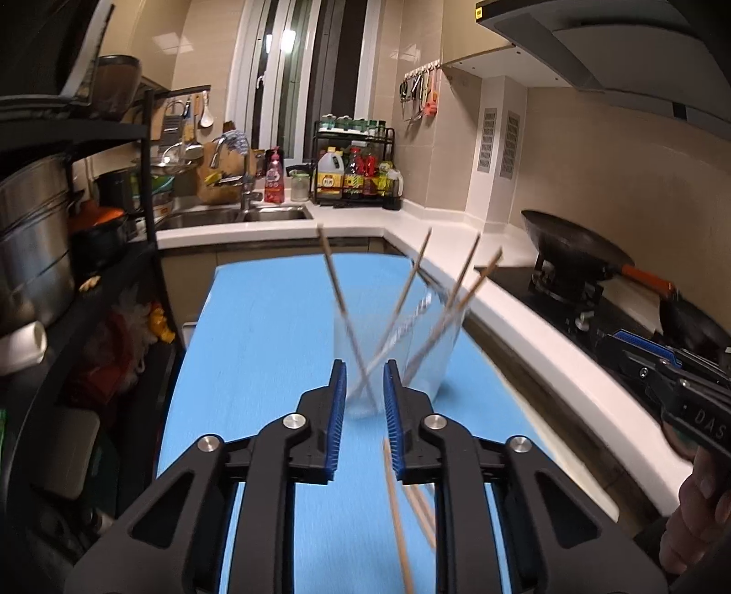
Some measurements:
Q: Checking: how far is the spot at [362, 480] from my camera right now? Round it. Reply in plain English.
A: The depth of the spot at [362, 480] is 10 inches.
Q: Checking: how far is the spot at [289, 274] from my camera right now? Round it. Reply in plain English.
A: The depth of the spot at [289, 274] is 27 inches.
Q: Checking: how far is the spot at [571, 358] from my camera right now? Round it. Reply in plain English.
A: The depth of the spot at [571, 358] is 15 inches.
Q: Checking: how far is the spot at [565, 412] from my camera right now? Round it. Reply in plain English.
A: The depth of the spot at [565, 412] is 14 inches.
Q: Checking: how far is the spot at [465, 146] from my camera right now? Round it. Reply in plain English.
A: The depth of the spot at [465, 146] is 41 inches.
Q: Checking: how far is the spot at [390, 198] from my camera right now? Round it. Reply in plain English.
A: The depth of the spot at [390, 198] is 51 inches.
